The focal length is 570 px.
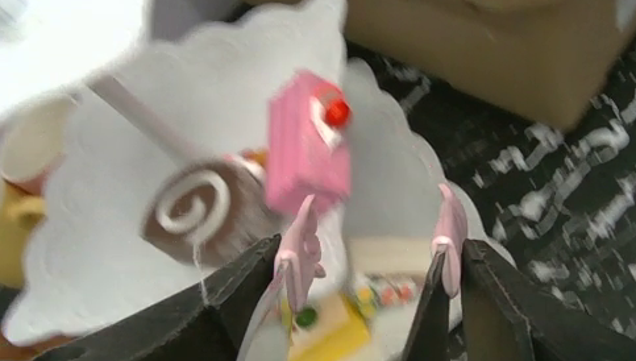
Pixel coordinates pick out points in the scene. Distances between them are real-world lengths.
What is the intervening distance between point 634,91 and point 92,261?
0.371m

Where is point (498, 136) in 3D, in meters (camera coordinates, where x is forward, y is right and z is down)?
(0.419, 0.137, -0.033)

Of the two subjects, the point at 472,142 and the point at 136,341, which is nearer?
the point at 136,341

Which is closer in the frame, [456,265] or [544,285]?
[456,265]

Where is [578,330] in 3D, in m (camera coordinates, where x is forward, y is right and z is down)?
(0.080, 0.039, 0.022)

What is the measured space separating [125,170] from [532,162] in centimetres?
27.0

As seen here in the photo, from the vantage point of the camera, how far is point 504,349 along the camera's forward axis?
0.084m

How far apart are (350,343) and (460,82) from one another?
209 millimetres

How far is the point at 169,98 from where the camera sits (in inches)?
14.66

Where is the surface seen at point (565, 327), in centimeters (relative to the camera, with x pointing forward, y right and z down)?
(8.1, 3.7, 2.2)

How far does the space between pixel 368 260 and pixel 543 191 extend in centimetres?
13.3

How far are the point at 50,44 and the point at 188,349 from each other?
0.562 feet

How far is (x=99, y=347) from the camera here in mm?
83

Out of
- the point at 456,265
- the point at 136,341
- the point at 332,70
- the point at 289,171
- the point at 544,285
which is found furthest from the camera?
the point at 544,285

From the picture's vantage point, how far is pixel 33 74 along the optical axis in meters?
0.208

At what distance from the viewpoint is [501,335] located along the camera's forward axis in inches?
3.42

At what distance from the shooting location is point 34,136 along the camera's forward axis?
19.99 inches

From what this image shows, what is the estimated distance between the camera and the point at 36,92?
0.196 m

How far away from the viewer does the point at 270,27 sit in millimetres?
370

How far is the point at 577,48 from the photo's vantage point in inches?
12.81

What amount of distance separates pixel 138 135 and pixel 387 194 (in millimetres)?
178

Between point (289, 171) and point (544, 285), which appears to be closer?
point (289, 171)

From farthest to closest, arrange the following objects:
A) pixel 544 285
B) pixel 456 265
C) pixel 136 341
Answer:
pixel 544 285 → pixel 456 265 → pixel 136 341
